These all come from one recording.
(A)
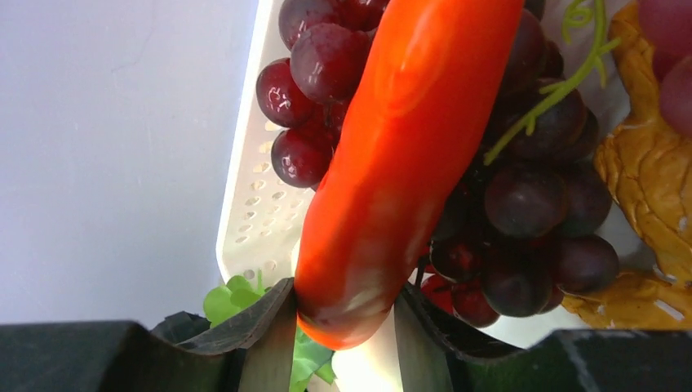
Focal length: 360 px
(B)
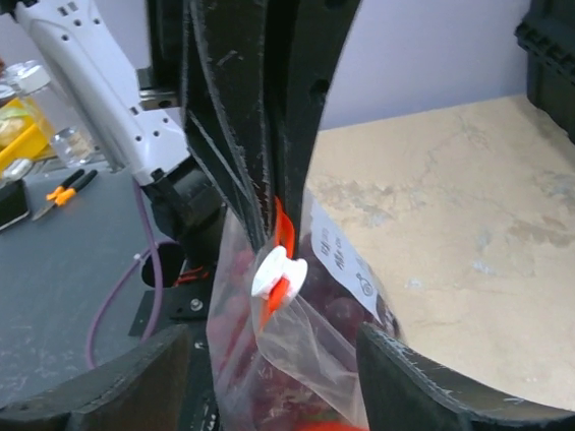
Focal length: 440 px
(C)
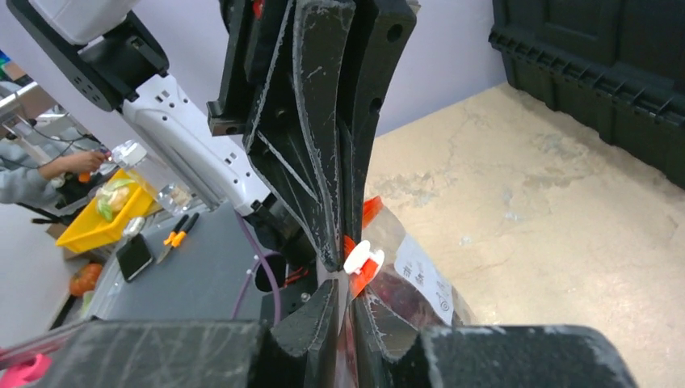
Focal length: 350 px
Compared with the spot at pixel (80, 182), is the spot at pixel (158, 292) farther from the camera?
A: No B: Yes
A: No

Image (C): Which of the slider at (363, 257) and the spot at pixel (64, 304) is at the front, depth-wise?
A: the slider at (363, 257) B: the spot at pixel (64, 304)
A: the slider at (363, 257)

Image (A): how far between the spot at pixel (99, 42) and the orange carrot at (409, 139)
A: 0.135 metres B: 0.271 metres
B: 0.271 metres

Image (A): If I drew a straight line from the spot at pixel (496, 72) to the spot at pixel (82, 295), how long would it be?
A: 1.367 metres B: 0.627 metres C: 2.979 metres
B: 0.627 metres

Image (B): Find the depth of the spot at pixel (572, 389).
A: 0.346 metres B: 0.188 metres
A: 0.346 metres

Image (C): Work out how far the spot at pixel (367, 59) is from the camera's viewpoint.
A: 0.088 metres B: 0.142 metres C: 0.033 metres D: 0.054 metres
B: 0.142 metres

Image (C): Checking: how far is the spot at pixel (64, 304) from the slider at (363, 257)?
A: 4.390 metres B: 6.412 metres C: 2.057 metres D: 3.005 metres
D: 3.005 metres

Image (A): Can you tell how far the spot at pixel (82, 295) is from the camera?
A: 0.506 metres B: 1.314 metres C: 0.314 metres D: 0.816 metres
A: 0.506 metres

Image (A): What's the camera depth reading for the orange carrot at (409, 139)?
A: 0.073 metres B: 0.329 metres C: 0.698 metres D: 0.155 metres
A: 0.073 metres

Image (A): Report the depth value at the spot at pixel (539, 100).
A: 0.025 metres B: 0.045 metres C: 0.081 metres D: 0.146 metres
C: 0.081 metres

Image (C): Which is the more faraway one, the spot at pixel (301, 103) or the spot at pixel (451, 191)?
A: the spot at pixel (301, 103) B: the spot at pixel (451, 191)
B: the spot at pixel (451, 191)

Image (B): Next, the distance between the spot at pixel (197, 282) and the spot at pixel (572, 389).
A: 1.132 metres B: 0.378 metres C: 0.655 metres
B: 0.378 metres

